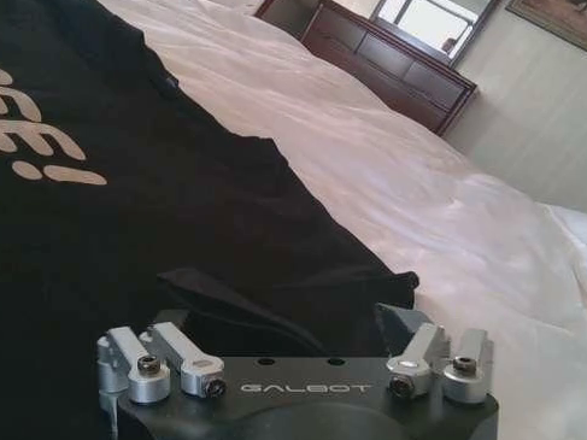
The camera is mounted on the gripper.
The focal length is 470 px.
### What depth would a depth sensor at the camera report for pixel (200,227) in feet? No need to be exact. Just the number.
1

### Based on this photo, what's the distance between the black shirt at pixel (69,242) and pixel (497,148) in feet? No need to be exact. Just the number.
11

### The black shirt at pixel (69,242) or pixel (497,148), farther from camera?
pixel (497,148)

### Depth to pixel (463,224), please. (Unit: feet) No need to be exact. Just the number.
2

